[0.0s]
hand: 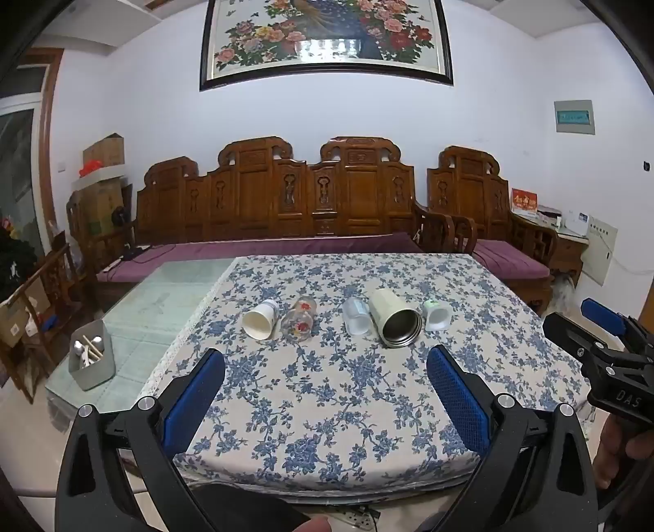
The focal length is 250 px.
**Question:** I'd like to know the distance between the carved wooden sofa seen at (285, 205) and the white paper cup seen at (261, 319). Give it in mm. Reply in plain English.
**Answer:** The real-world distance between the carved wooden sofa seen at (285, 205) and the white paper cup seen at (261, 319) is approximately 1191 mm.

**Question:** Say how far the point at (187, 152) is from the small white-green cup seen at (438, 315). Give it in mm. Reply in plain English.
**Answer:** The distance separating the point at (187, 152) and the small white-green cup seen at (438, 315) is roughly 1881 mm.

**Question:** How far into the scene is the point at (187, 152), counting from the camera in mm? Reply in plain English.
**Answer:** In camera coordinates, the point at (187, 152) has a depth of 1475 mm.

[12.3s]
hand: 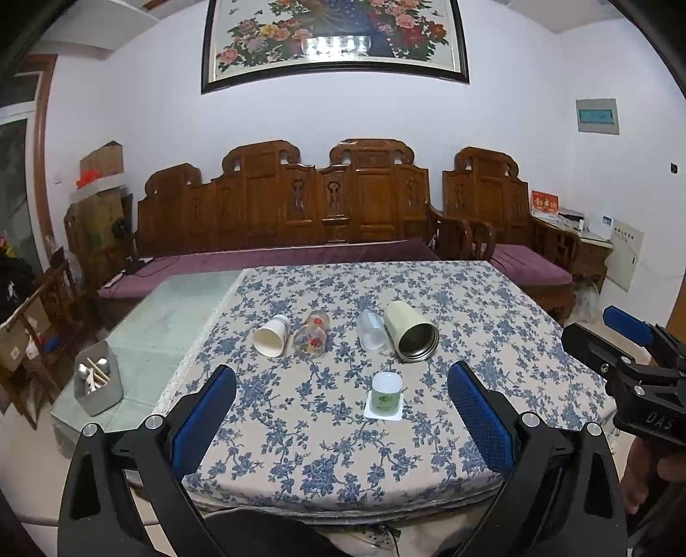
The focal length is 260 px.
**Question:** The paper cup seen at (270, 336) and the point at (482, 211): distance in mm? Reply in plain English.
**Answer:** Taking depth into account, the paper cup seen at (270, 336) and the point at (482, 211) are 1596 mm apart.

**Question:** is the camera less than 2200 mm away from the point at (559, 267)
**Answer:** Yes.

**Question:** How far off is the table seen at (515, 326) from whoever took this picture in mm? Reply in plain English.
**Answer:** The image puts the table seen at (515, 326) at a depth of 582 mm.

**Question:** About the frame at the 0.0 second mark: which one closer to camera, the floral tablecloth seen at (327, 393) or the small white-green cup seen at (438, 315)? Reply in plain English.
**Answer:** Of the floral tablecloth seen at (327, 393) and the small white-green cup seen at (438, 315), nearest the camera position is the floral tablecloth.

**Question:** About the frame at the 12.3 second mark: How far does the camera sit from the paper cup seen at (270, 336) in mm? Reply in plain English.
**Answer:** The range from the camera to the paper cup seen at (270, 336) is 519 mm.

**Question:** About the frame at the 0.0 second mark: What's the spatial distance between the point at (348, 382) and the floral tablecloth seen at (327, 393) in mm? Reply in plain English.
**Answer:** Taking depth into account, the point at (348, 382) and the floral tablecloth seen at (327, 393) are 45 mm apart.

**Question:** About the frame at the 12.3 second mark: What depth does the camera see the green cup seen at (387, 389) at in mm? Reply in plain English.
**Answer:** From where the picture was taken, the green cup seen at (387, 389) is about 375 mm away.

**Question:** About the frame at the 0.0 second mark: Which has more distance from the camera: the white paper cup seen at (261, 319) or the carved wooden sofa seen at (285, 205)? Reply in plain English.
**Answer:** Of the carved wooden sofa seen at (285, 205) and the white paper cup seen at (261, 319), the one farther from the camera is the carved wooden sofa.

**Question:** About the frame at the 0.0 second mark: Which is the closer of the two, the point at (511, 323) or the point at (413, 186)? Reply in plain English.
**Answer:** Out of the point at (511, 323) and the point at (413, 186), closest to the camera is the point at (511, 323).

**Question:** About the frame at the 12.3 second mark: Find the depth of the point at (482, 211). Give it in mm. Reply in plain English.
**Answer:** Along the camera's viewing axis, the point at (482, 211) is 1523 mm out.

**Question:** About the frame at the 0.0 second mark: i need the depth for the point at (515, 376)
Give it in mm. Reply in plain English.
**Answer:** The point at (515, 376) appears at a camera distance of 376 mm.

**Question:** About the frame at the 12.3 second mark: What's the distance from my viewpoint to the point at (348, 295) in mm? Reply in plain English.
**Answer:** The camera is separated from the point at (348, 295) by 766 mm.

